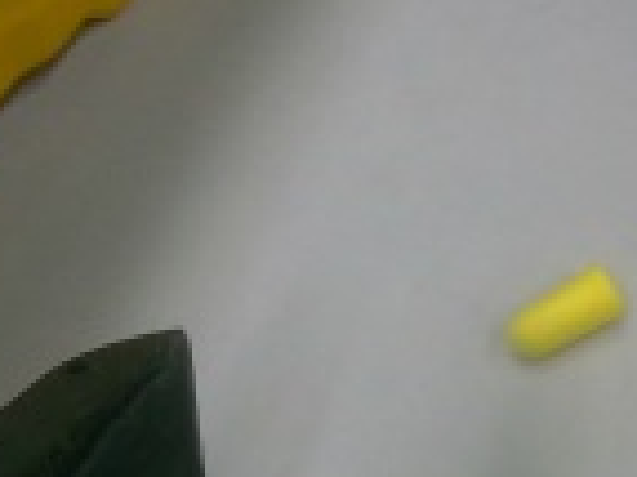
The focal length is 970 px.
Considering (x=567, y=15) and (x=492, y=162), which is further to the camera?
(x=567, y=15)

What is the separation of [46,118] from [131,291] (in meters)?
0.059

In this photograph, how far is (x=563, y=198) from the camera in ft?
0.731

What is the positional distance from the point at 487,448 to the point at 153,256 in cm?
8.9

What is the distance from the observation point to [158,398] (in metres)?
0.086

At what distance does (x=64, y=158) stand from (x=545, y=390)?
13.0 centimetres

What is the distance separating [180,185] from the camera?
0.793 ft

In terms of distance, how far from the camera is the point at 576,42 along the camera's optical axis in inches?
9.85

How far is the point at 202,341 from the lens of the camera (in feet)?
0.709

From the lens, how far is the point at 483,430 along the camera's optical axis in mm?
193

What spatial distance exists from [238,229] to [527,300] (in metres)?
0.069

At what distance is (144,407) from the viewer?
84 millimetres

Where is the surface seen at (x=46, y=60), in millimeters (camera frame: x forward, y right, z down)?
(272, -67, -45)

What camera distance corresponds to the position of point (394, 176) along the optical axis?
0.234 metres

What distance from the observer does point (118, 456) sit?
0.079 m

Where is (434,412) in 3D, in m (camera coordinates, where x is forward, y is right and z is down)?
(0.197, 0.024, 0.036)

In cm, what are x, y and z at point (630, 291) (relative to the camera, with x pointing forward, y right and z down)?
(20.6, 6.9, 1.2)

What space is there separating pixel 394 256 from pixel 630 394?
62 millimetres

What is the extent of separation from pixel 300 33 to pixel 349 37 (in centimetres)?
1.3

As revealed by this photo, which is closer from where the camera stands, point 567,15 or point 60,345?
point 60,345
